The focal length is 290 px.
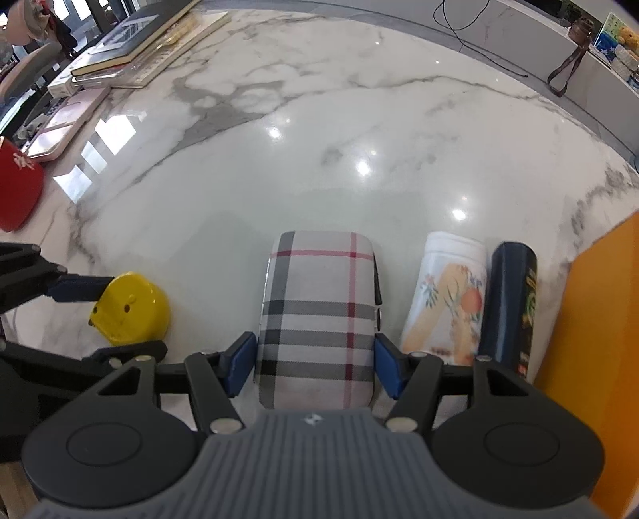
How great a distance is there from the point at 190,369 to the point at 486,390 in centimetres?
8.4

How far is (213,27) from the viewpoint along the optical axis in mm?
332

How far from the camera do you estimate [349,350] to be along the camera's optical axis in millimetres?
131

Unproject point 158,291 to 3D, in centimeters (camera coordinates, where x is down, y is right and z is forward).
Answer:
(1.4, -9.7, 16.8)

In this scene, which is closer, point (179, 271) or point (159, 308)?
point (159, 308)

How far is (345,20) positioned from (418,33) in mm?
1099

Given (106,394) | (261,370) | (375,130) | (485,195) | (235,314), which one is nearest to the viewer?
(106,394)

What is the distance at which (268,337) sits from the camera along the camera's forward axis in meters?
0.137

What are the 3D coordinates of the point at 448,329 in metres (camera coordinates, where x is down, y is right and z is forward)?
(0.033, 0.073, 0.149)

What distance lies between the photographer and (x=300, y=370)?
0.128m

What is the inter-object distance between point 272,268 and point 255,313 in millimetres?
42

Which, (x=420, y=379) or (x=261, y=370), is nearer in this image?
(x=420, y=379)

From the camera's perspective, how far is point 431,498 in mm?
35

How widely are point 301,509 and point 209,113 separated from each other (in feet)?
1.005

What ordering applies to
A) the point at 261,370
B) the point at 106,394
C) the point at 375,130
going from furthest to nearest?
the point at 375,130 → the point at 261,370 → the point at 106,394

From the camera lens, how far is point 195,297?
0.616 ft

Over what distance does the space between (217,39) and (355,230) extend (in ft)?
1.218

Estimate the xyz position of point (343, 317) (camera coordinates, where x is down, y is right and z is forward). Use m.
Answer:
(0.022, 0.014, 0.138)

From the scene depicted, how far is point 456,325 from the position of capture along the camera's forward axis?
150 millimetres

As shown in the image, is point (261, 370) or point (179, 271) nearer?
point (261, 370)

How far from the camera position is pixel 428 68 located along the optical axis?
0.892ft

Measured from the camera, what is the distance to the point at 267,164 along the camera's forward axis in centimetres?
22.4

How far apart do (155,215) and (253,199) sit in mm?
83
